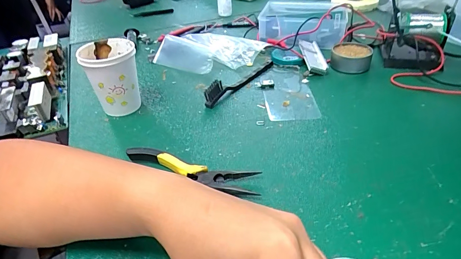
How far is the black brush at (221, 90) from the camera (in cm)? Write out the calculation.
Opposite edges: (204, 105), (271, 60)
True size parallel to the image plane ≈ 12.6 cm
Size in pixels = √((271 - 204)² + (105 - 60)²) = 81 px
Focal length ≈ 310 px
Depth = focal length · true size / size in pixels = 310 · 12.6 / 81 = 48.2 cm
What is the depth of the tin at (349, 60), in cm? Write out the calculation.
Opposite edges: (330, 58), (372, 58)
True size parallel to the image plane ≈ 7.0 cm
Size in pixels = 372 - 330 = 42 px
Depth = focal length · true size / size in pixels = 310 · 7.0 / 42 = 51.7 cm
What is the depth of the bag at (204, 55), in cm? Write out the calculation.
Opposite edges: (160, 45), (269, 45)
True size parallel to the image plane ≈ 20.6 cm
Size in pixels = 269 - 160 = 109 px
Depth = focal length · true size / size in pixels = 310 · 20.6 / 109 = 58.6 cm
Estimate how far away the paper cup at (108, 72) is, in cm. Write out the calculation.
Opposite edges: (112, 37), (112, 116)
True size parallel to the image plane ≈ 11.1 cm
Size in pixels = 116 - 37 = 79 px
Depth = focal length · true size / size in pixels = 310 · 11.1 / 79 = 43.6 cm
